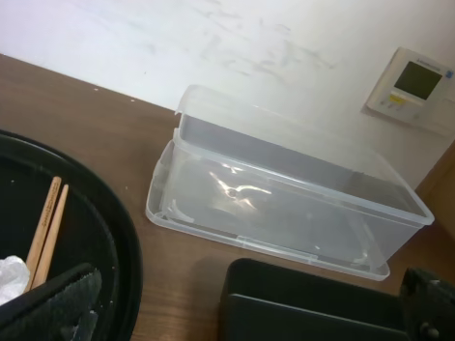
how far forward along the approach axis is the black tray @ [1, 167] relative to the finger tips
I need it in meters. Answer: Looks like 0.21 m.
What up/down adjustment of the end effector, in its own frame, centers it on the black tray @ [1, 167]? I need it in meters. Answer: Go 0.06 m down.
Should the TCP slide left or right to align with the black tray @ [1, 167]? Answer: From what I can see, left.
